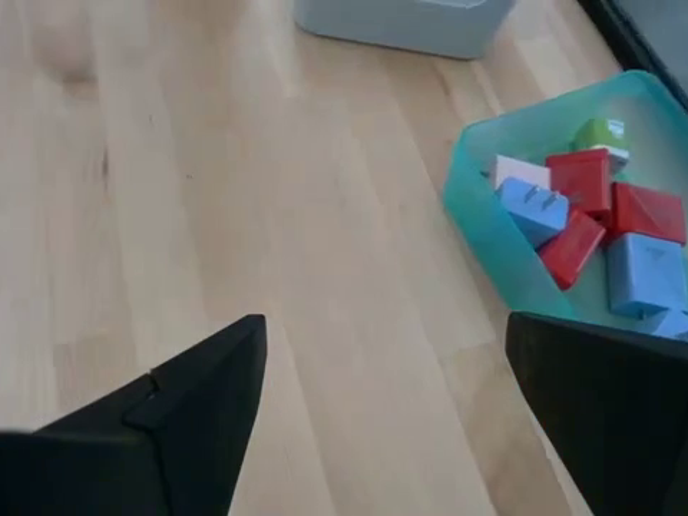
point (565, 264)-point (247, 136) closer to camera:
point (565, 264)
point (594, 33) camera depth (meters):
0.466
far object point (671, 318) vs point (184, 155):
point (184, 155)
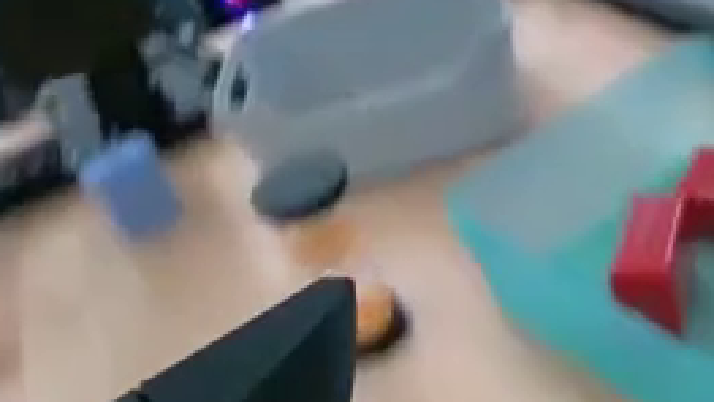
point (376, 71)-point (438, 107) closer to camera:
point (438, 107)
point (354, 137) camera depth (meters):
0.565
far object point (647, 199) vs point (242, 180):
point (242, 180)
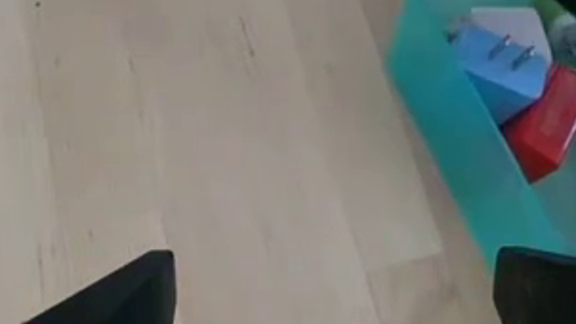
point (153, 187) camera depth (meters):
0.307
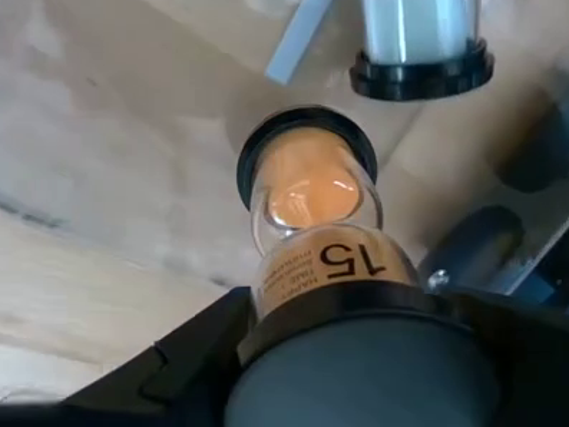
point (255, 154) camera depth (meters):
0.146
